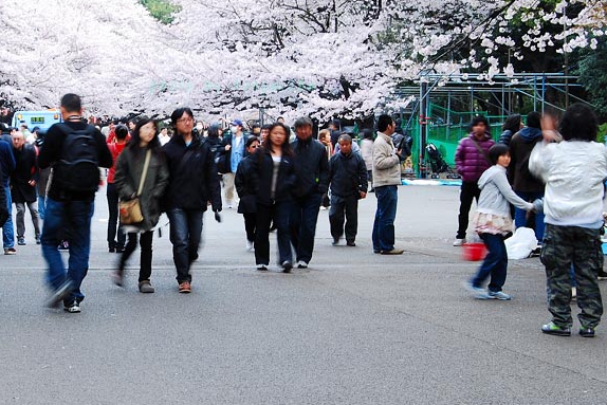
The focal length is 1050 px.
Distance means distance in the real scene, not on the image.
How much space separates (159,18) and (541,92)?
46.6 metres

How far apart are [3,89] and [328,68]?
15697 mm

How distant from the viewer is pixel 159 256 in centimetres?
1427

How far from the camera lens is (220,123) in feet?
136

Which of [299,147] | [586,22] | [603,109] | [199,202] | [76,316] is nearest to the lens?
[76,316]

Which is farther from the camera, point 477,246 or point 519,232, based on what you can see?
point 519,232

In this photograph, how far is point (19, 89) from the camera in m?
42.9

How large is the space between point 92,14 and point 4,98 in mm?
19854

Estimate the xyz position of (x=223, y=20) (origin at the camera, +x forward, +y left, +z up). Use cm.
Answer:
(3764, 289, 659)

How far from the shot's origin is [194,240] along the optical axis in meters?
10.7

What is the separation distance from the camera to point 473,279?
10.5 metres

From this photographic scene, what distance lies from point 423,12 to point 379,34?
168 centimetres

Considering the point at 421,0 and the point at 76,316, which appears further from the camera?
the point at 421,0

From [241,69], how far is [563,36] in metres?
18.1

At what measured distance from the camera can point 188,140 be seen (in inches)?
425

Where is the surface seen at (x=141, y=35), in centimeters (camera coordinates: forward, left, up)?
(4684, 734, 757)

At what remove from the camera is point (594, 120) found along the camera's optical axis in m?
8.53

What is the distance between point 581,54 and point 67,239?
29087mm

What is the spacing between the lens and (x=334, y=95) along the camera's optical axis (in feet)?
119

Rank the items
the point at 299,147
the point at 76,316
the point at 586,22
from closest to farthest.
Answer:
the point at 76,316
the point at 299,147
the point at 586,22

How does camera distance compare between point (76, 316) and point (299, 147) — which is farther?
point (299, 147)

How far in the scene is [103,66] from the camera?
48.0 meters

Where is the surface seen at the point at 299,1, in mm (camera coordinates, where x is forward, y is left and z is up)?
(35398, 120, 6827)
